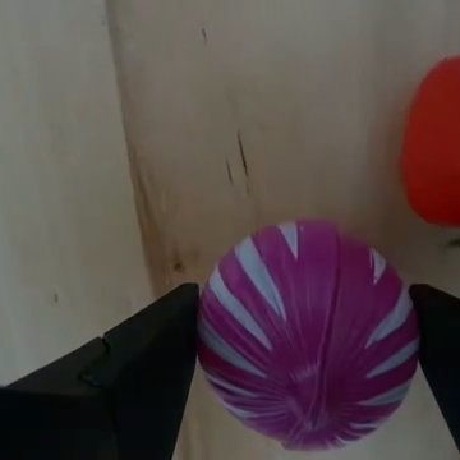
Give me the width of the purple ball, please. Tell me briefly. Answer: For the purple ball, the width is 51 millimetres.
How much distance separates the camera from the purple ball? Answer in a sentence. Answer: The distance from the camera to the purple ball comes out to 86 millimetres.
